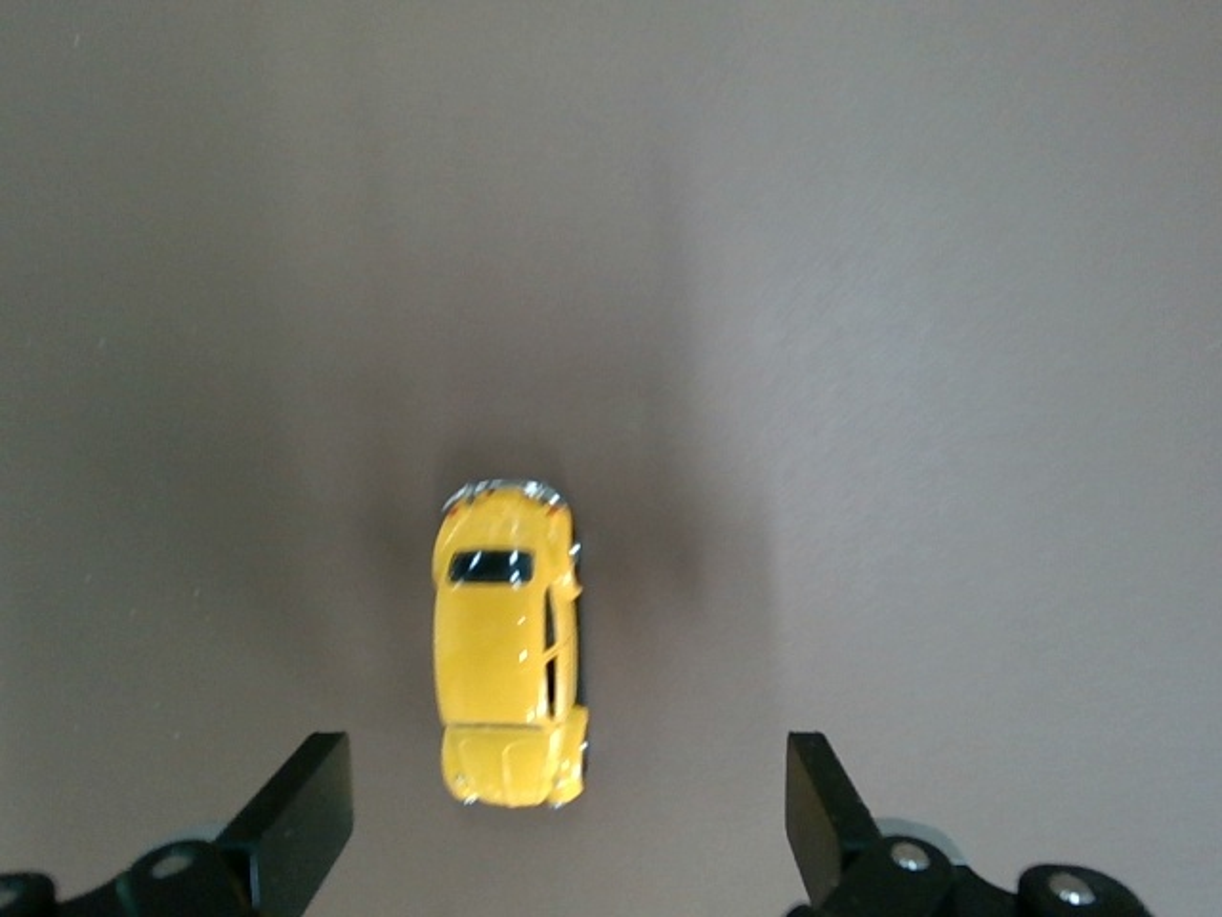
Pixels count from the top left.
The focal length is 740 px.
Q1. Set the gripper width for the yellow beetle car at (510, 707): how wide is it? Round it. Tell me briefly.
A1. Approximately 5 centimeters.

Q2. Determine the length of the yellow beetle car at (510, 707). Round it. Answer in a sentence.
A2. I'd put the yellow beetle car at (510, 707) at 10 centimeters.

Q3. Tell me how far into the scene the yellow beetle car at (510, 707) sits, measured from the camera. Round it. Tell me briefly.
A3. Maybe 22 centimeters.

